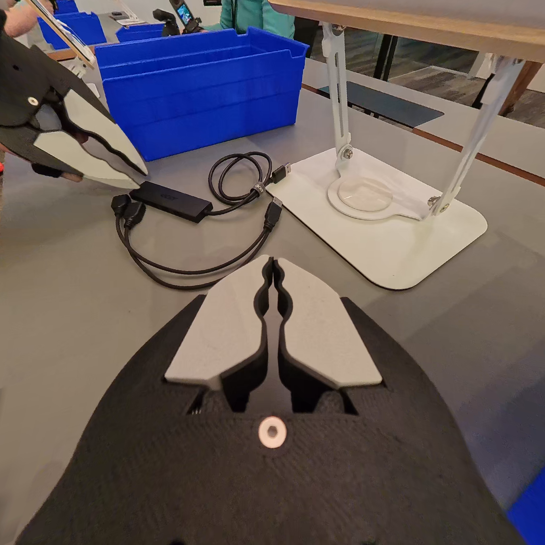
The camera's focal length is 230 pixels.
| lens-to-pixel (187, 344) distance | 3 inches. |
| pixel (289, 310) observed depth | 4 inches. |
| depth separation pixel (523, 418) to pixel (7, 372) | 1 inch. |
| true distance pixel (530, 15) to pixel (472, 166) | 11 inches. |
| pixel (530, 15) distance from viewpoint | 4 inches. |
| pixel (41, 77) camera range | 8 inches. |
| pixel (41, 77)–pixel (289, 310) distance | 12 inches. |
